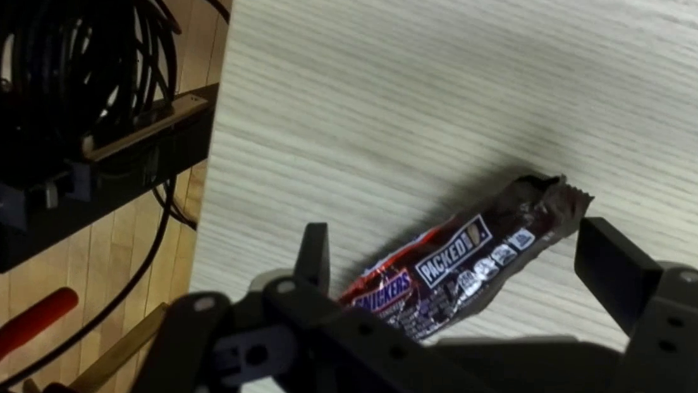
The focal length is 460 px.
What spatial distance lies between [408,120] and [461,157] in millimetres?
26

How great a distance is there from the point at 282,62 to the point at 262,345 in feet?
0.39

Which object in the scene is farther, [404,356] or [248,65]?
[248,65]

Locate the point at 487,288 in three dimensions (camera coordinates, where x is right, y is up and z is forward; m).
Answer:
(0.052, -0.034, 0.171)

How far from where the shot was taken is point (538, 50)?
0.17 m

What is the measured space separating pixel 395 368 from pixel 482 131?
4.84 inches

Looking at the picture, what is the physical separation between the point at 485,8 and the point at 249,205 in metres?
0.13

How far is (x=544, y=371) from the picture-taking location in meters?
0.09

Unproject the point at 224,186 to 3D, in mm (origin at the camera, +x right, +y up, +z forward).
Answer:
(-57, 5, 215)

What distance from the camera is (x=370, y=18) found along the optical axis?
0.570 ft

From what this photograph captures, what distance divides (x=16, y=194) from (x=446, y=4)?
0.667 feet

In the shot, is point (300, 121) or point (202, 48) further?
point (202, 48)

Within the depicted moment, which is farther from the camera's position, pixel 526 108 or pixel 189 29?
pixel 189 29

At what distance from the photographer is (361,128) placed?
0.624 ft

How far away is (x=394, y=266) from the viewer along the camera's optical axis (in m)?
0.20

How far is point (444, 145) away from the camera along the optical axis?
0.18m

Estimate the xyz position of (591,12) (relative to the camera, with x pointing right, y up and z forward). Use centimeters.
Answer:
(8.4, 6.4, 15.6)

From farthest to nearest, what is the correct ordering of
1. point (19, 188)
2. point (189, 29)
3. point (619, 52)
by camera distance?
1. point (189, 29)
2. point (19, 188)
3. point (619, 52)

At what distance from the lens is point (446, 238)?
180mm

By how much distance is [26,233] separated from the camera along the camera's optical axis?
369 mm

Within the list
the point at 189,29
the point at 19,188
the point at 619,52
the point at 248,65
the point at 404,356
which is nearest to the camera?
the point at 404,356

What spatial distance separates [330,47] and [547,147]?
93mm

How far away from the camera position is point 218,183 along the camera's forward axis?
8.48 inches
